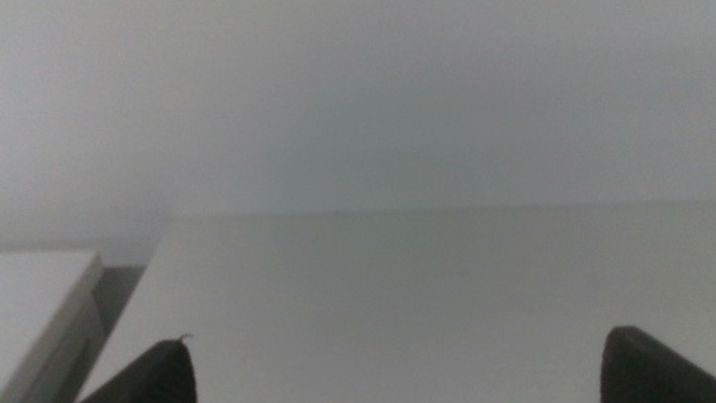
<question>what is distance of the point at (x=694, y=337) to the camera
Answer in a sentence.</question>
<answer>The distance from the camera to the point at (x=694, y=337) comes out to 46.6 cm.</answer>
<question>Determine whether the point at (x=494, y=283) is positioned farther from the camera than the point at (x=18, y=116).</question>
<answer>no</answer>
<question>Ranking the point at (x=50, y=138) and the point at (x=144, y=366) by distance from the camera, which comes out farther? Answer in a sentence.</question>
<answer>From the camera's viewpoint, the farther of the point at (x=50, y=138) and the point at (x=144, y=366) is the point at (x=50, y=138).</answer>
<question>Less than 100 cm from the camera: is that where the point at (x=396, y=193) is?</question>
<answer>yes</answer>
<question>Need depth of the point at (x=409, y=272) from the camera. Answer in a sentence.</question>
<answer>From the lens, the point at (x=409, y=272) is about 57.3 cm away.</answer>
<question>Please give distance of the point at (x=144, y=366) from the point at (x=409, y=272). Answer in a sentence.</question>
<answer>The point at (x=144, y=366) and the point at (x=409, y=272) sit about 47.7 cm from each other.</answer>
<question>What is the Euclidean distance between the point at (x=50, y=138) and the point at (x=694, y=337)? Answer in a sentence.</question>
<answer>The actual distance between the point at (x=50, y=138) and the point at (x=694, y=337) is close to 58.4 cm.</answer>
